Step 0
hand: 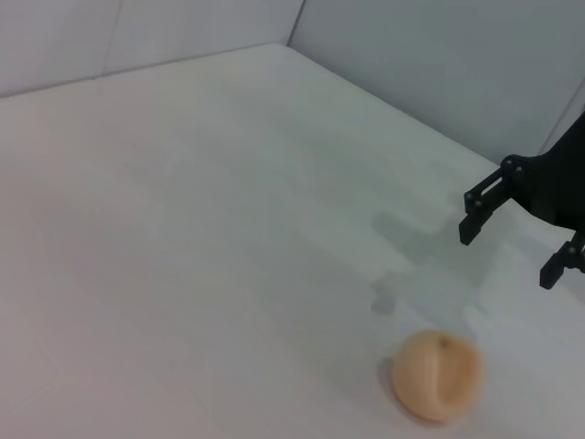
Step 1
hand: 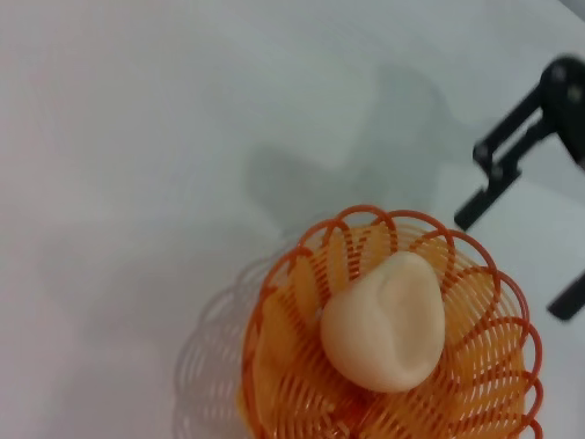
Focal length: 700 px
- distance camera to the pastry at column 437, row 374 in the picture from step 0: 0.453 metres
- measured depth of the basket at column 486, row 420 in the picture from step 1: 0.328 metres
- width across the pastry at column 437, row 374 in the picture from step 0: 0.059 metres
